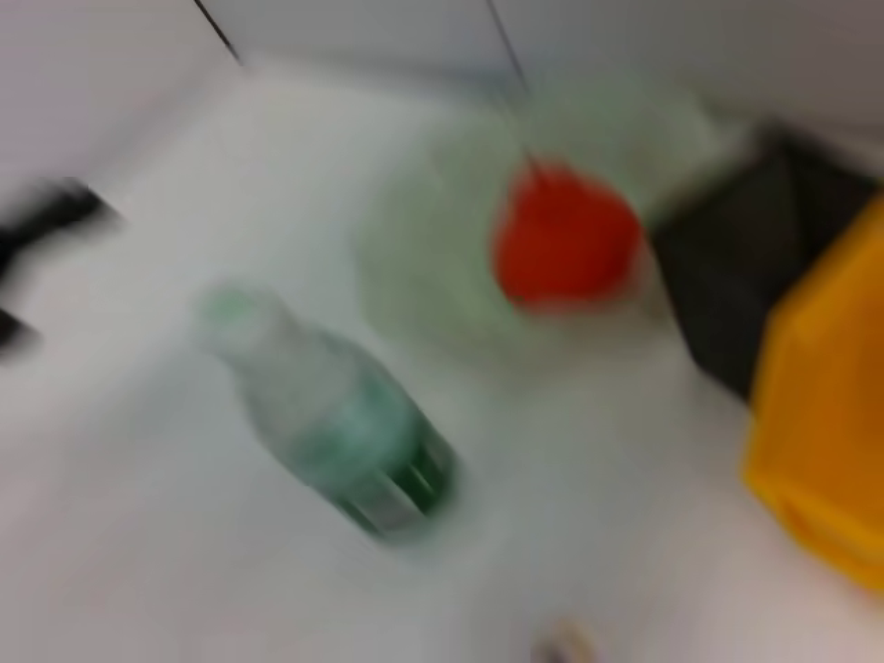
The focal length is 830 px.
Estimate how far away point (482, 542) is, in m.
0.39
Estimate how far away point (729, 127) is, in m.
0.50
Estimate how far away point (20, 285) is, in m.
0.72
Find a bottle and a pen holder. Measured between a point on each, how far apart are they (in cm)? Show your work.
Bottle: pixel (332, 415), depth ≈ 32.8 cm
Pen holder: pixel (725, 276), depth ≈ 31.1 cm
Gap in the image plane ≈ 15.7 cm
Depth gap = 32.8 - 31.1 = 1.7 cm
Distance = sqrt(gap in the image plane^2 + depth gap^2) = sqrt(15.7^2 + 1.7^2) = 15.8 cm
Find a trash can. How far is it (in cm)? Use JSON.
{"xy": [829, 442], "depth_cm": 32.9}
